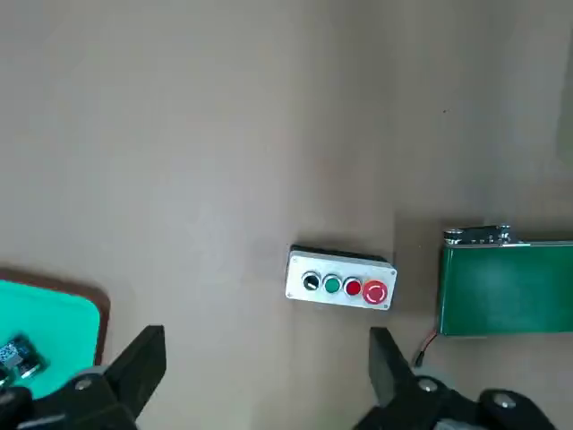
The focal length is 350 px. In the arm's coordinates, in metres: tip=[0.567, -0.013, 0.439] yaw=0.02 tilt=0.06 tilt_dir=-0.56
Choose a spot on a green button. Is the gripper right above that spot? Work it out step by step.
Green button: pixel (333, 284)
Going straight down, the gripper lands at: (274, 208)
Offset right in the picture ≈ 0.090 m
Offset up in the picture ≈ -0.111 m
Picture right, in the arm's axes = (cos(yaw), sin(yaw)) = (cos(0.02), sin(0.02)) = (1.000, 0.020)
Picture up, in the arm's axes = (-sin(yaw), cos(yaw)) = (-0.020, 1.000)
Move = offset right · picture right + offset up · picture up = 0.090 · (1.000, 0.020) + (-0.111) · (-0.020, 1.000) = (0.092, -0.109) m
Target = tip + move = (0.567, -0.013) + (0.092, -0.109) = (0.659, -0.122) m
Distance to move = √(0.092² + (-0.109)²) = 0.143 m
Lined up (within 0.02 m)? 0.143 ≥ 0.02, so no
